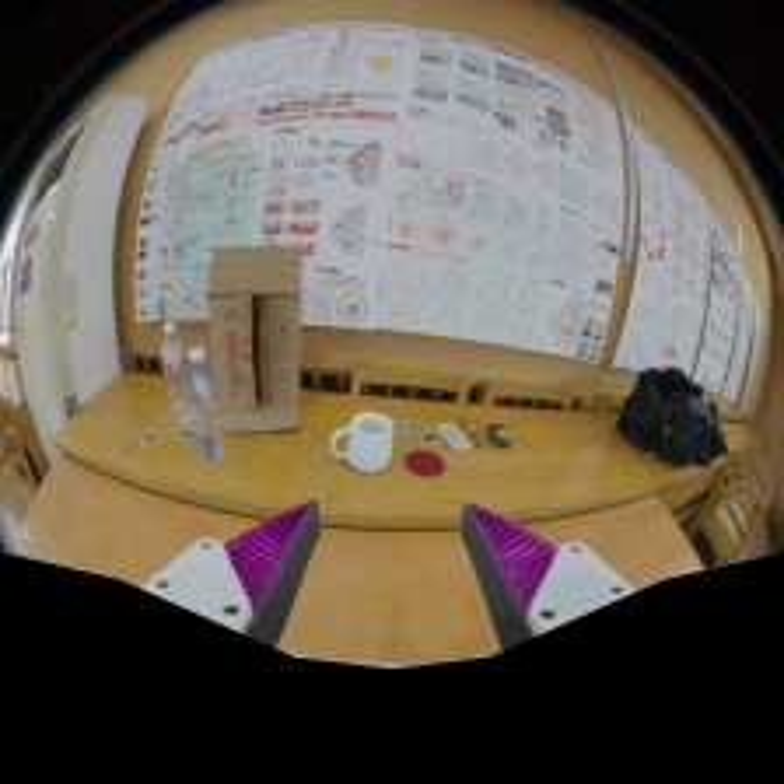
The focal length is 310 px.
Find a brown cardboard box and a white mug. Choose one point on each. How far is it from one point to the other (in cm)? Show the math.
Brown cardboard box: pixel (253, 334), depth ≈ 68.3 cm
White mug: pixel (365, 442), depth ≈ 55.7 cm
Offset across the image ≈ 37.0 cm
Depth offset = 68.3 − 55.7 = 12.6 cm
Distance = √(offset across the image² + depth offset²) = √(37.0² + 12.6²) = 39.1 cm
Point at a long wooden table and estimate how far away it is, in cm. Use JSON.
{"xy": [386, 491], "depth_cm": 55.5}
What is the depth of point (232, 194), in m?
0.640
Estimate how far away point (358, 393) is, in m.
0.900
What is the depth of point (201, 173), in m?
0.586
